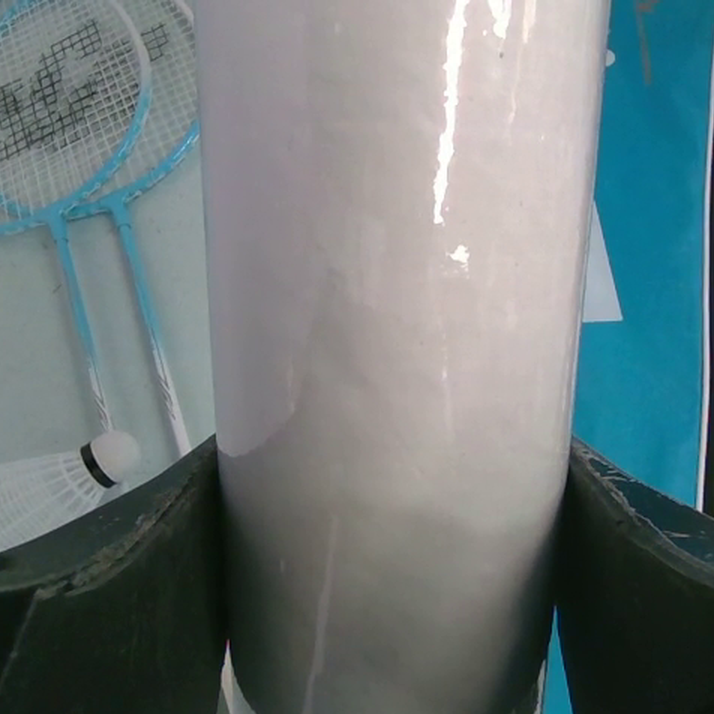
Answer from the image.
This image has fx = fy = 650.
Which of the long white tube or the white shuttlecock does not have the other one to its left, from the camera's view?
the white shuttlecock

To make the long white tube's bounding box enclose the white shuttlecock as well, do you extend it on the right or left side?
left

When painting this scene from back to front, would the white shuttlecock be painted before the long white tube?
yes

If an ultrasonic sensor beside the lens pinged both, which echo would return last: the long white tube or the white shuttlecock?
the white shuttlecock

Using screen coordinates where y increases downward, is the dy needed to move a cursor from the long white tube to the white shuttlecock negative or positive?
positive

